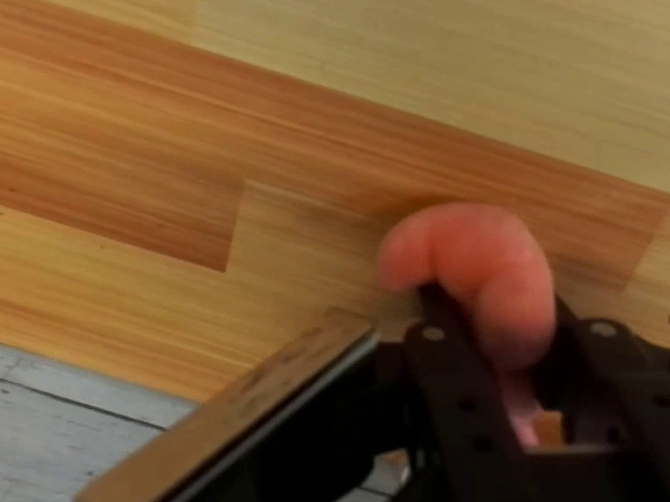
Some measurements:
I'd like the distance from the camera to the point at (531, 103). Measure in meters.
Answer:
About 0.147 meters
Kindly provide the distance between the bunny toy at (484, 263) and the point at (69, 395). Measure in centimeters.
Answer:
About 13.5 centimeters
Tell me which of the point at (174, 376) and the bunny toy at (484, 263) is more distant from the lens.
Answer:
The point at (174, 376)
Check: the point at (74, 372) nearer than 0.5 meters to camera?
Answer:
Yep
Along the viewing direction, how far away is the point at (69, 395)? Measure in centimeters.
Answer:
About 20.2 centimeters
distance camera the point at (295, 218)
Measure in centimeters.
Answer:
About 17.1 centimeters
